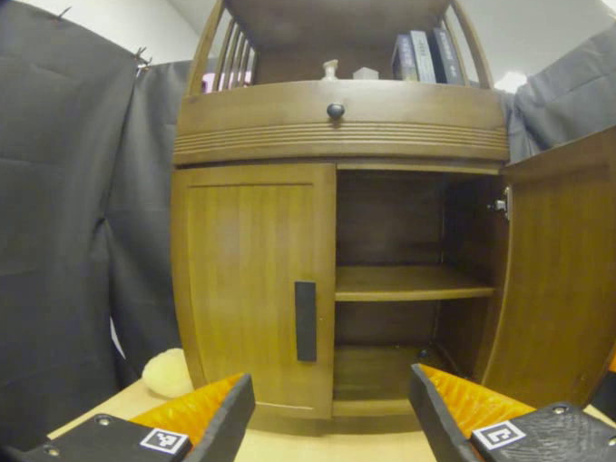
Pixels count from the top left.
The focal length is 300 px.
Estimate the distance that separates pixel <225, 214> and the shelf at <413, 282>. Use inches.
14.4
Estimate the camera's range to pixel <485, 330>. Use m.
0.423
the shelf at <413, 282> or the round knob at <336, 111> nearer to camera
round knob
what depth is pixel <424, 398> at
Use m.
0.118
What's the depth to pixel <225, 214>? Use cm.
45.8
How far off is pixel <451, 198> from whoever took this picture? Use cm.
66.1
